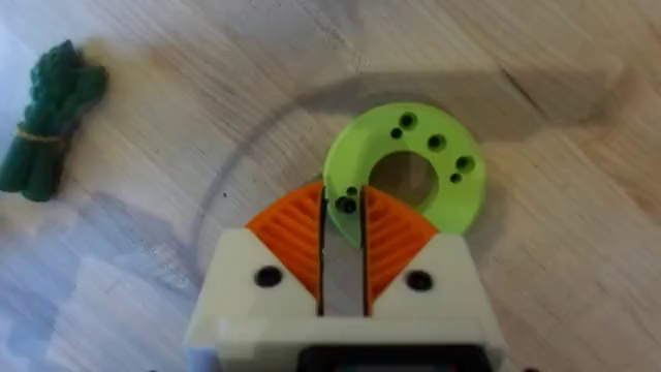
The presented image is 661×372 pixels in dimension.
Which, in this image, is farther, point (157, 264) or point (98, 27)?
point (157, 264)

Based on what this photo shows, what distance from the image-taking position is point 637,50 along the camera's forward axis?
0.201m

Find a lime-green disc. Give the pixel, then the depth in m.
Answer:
[408, 177], 0.221 m

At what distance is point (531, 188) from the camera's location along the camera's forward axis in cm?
21.9

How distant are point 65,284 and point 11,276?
40 mm

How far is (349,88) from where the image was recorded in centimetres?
21.8

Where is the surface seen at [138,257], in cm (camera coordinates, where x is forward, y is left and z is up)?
(25.1, 13.1, -5.2)

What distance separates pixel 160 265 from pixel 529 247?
23.4cm

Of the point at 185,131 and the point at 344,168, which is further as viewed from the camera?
the point at 185,131

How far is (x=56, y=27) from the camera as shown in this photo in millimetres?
228

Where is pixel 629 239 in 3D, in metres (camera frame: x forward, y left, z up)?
(0.219, -0.171, -0.034)

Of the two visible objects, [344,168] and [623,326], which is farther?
[623,326]

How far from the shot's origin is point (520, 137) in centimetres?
21.5

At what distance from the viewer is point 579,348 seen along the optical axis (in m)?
0.234

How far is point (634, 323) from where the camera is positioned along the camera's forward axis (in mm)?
228

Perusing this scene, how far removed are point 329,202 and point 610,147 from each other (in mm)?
160

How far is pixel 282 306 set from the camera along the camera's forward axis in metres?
0.124

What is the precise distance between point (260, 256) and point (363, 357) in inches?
2.50
